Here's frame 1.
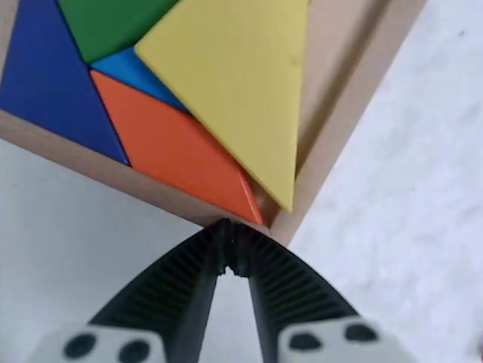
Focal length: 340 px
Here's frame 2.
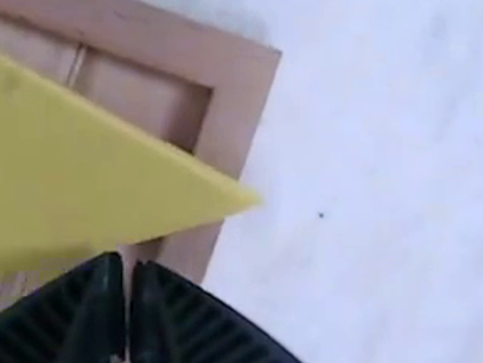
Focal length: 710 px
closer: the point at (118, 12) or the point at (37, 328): the point at (37, 328)
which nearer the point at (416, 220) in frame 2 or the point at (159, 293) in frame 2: the point at (159, 293) in frame 2
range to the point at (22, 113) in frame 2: 4.8 inches
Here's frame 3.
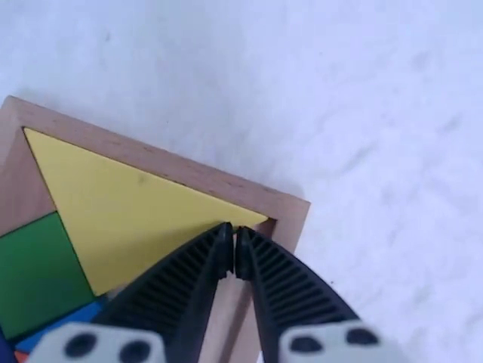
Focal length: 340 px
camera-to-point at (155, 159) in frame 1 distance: 4.5 inches
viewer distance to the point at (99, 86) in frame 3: 5.3 inches
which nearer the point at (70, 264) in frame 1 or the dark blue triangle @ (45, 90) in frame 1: the dark blue triangle @ (45, 90) in frame 1
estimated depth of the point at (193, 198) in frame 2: 4.9 inches
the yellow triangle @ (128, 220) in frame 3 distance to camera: 5.0 inches
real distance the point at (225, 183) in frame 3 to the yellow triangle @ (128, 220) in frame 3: 1.5 inches
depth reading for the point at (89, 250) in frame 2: 5.0 inches
